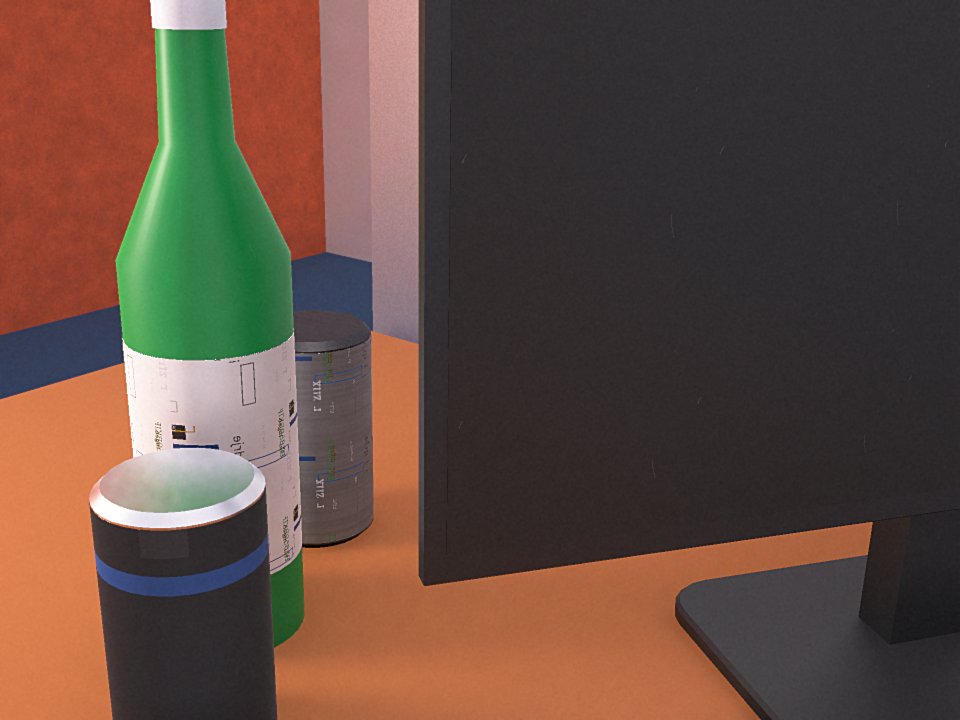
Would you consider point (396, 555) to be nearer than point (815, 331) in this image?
No

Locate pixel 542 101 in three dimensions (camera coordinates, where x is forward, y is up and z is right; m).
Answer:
(0.384, 0.088, 0.021)

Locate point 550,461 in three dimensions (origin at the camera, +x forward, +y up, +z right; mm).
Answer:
(432, -39, 27)

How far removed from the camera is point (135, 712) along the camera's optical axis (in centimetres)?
43.4

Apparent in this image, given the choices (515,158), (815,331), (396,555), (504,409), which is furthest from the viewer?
(396,555)

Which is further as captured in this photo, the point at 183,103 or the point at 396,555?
the point at 396,555

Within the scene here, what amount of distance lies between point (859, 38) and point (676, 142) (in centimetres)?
8.0

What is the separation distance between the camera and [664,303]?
1.393 ft

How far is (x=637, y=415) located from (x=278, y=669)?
0.215 m

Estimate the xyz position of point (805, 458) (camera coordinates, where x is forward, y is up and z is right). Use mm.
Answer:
(469, -41, 136)

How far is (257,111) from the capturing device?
3.815 m

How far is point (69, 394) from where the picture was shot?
33.25 inches

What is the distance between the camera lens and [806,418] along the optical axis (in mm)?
462

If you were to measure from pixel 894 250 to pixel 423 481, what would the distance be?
0.684 feet

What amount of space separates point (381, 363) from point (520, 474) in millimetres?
504

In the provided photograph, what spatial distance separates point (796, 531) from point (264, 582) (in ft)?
0.736

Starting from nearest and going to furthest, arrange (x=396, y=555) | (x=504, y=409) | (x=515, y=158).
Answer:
1. (x=515, y=158)
2. (x=504, y=409)
3. (x=396, y=555)

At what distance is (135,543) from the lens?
1.334 feet

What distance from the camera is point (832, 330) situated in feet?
1.482

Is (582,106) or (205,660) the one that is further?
(205,660)

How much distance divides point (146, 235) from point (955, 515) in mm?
383

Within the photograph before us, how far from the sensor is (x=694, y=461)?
1.484ft

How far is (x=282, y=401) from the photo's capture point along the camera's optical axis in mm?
508
